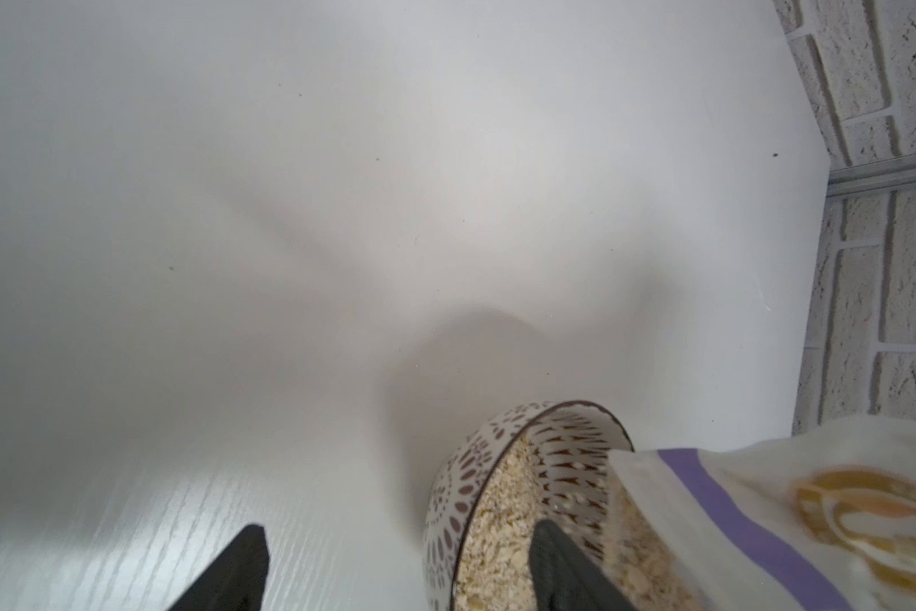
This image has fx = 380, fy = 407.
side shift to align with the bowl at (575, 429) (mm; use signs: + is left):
-76
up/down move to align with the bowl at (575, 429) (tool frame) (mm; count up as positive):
-31
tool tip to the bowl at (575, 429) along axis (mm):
67
